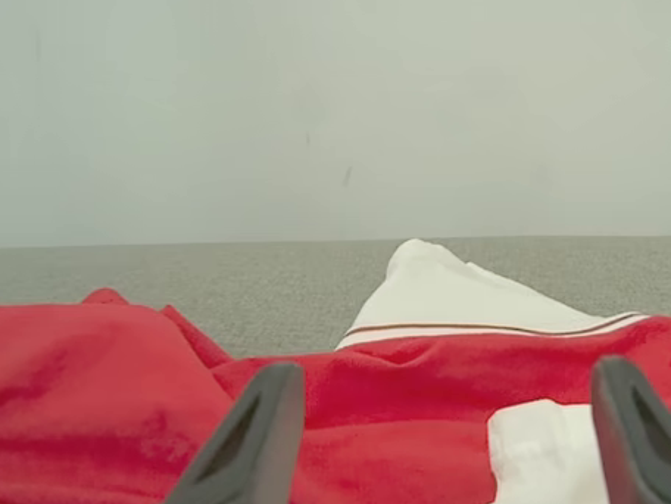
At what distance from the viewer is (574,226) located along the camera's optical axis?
674 millimetres

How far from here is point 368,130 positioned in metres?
0.692

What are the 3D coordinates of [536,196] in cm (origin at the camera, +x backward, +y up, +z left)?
(-67.5, 5.4, -18.9)

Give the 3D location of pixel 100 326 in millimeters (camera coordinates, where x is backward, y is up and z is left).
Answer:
(-308, -31, 92)

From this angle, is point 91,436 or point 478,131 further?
point 478,131

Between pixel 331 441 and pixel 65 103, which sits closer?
pixel 331 441

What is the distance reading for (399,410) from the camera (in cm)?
28.2

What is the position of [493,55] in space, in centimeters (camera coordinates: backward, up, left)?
(-64.1, 17.0, -13.8)

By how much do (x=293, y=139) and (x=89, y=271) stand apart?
26.3cm

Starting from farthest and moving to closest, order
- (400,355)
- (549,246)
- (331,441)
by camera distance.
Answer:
(549,246) > (400,355) > (331,441)

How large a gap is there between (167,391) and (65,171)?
56.1 cm

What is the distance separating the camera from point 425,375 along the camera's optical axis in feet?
0.927

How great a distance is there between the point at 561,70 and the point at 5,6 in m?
0.495

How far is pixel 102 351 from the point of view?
29.9 centimetres

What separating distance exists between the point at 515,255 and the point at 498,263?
0.016 m

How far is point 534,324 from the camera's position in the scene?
320mm

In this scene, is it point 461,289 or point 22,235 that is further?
point 22,235

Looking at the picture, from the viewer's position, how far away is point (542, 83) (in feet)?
2.099

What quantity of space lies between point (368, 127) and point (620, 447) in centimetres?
62.0

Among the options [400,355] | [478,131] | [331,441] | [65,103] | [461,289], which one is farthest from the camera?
[65,103]

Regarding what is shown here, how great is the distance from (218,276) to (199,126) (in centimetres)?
28.6

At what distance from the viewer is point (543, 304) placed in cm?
34.9

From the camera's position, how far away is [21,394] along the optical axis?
299 millimetres
